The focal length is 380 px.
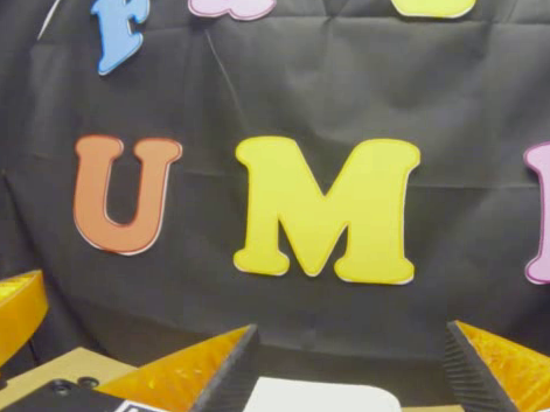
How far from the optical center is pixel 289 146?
69.1 cm

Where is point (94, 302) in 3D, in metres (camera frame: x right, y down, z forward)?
(-0.469, 0.283, 0.835)

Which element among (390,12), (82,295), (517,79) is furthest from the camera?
(82,295)

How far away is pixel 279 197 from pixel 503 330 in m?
0.516

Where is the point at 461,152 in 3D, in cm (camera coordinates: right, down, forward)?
(33.0, -10.5, 59.4)

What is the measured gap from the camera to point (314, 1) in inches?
27.44

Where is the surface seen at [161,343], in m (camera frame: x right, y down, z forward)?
(-0.274, 0.359, 0.778)

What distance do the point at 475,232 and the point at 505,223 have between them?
0.057 meters

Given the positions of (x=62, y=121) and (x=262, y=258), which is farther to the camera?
(x=62, y=121)

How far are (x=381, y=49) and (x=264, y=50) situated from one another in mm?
242

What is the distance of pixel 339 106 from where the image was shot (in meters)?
0.669

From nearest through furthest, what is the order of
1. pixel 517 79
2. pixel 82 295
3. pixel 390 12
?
1. pixel 517 79
2. pixel 390 12
3. pixel 82 295

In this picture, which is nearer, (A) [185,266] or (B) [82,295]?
(A) [185,266]

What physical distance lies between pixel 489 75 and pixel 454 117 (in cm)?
12.6

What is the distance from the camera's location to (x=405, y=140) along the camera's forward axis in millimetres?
628

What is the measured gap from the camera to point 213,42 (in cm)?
75.3

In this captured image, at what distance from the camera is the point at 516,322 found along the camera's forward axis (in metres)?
0.556

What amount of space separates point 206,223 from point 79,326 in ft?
1.754

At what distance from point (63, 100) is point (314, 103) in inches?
27.68

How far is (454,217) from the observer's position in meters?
0.595

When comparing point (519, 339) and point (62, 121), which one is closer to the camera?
point (519, 339)

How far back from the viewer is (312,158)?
0.678 meters

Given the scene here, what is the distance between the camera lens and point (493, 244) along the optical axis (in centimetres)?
56.8
